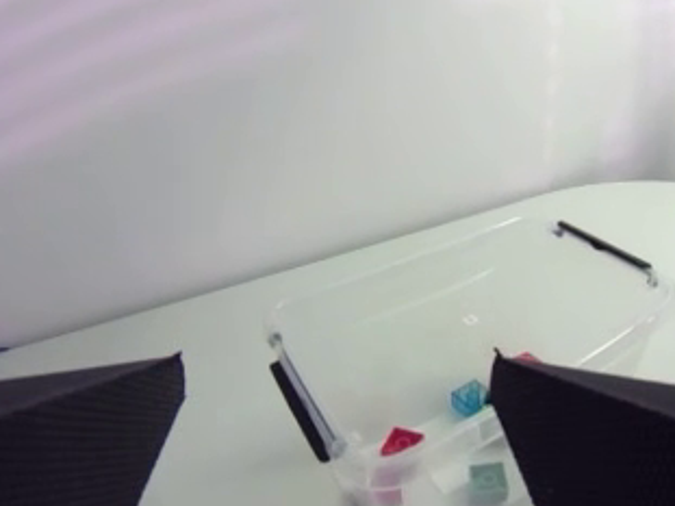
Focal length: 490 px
How far away does the spot at pixel (628,14) sit from the point where this was shot?
(a) 84.9 centimeters
(b) 165.0 centimeters
(c) 43.7 centimeters
a
What's the camera depth reading for the spot at pixel (432,350)?
(a) 211.1 centimeters
(b) 75.9 centimeters
(c) 126.5 centimeters
(d) 45.5 centimeters
d
How far does the camera sit from the spot at pixel (415,53)?
(a) 140.9 centimeters
(b) 268.2 centimeters
(c) 74.1 centimeters
c
Judge whether the spot at pixel (59,233) lies more than 90 centimeters away from the camera.
(a) No
(b) Yes
a
what is distance of the spot at pixel (3,396) to the camera
(a) 5.5 centimeters
(b) 11.8 centimeters
a
Find the depth of the spot at pixel (511,426).
(a) 34.1 centimeters
(b) 9.6 centimeters
(c) 18.1 centimeters
(d) 5.1 centimeters
b
